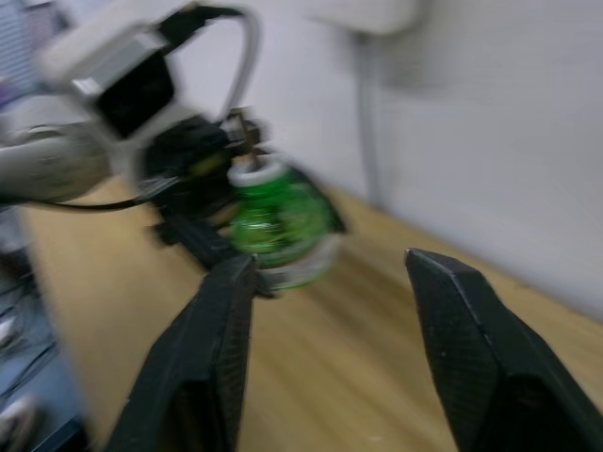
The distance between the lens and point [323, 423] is 23.8 cm.
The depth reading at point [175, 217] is 17.5 cm.
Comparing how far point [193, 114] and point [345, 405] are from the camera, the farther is point [345, 405].
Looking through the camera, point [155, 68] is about 15.0 cm away.
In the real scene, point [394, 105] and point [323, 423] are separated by 24.0 cm, point to point.
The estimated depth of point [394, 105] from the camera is 29.5 cm.
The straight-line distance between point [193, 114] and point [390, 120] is 17.5 cm.
